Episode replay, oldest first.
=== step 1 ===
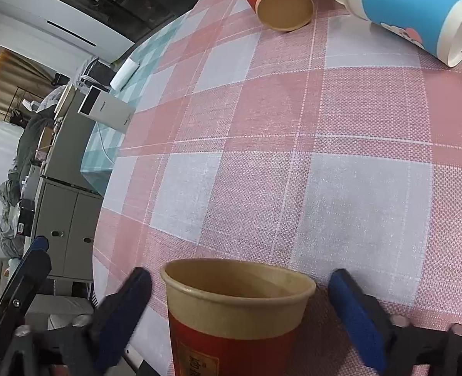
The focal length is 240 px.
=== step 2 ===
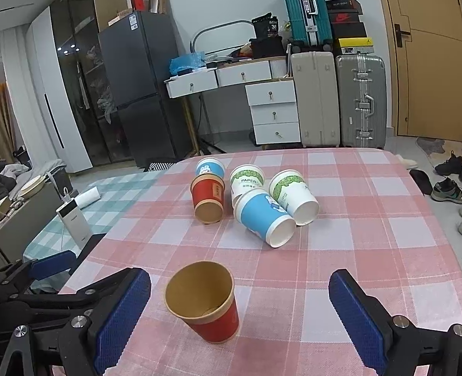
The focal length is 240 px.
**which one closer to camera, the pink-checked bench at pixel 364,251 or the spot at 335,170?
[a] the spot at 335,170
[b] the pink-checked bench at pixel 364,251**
[b] the pink-checked bench at pixel 364,251

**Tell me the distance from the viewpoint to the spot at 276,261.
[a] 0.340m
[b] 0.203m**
[a] 0.340m

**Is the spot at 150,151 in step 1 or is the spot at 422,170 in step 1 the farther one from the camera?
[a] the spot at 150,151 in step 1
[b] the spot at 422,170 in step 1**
[a] the spot at 150,151 in step 1

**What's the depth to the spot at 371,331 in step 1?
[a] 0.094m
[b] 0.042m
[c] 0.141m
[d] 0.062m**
[d] 0.062m

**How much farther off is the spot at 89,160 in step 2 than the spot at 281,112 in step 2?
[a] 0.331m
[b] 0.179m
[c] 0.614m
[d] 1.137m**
[d] 1.137m

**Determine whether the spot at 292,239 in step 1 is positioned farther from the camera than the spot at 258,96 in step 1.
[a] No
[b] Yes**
[a] No

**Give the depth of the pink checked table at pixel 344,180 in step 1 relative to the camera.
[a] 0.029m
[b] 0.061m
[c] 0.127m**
[c] 0.127m

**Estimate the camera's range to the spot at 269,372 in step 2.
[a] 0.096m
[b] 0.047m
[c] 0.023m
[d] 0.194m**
[d] 0.194m

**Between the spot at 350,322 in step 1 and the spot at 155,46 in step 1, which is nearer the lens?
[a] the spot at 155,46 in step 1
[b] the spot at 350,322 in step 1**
[b] the spot at 350,322 in step 1

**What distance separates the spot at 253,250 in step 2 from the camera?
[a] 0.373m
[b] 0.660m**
[a] 0.373m

